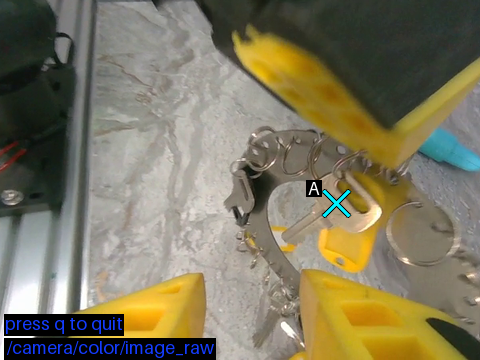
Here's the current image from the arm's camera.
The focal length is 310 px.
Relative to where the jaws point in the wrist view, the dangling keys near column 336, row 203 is 0.6 centimetres up.
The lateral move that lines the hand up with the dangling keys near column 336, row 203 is 3.4 centimetres right.
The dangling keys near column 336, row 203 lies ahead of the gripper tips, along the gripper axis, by 3.7 centimetres.
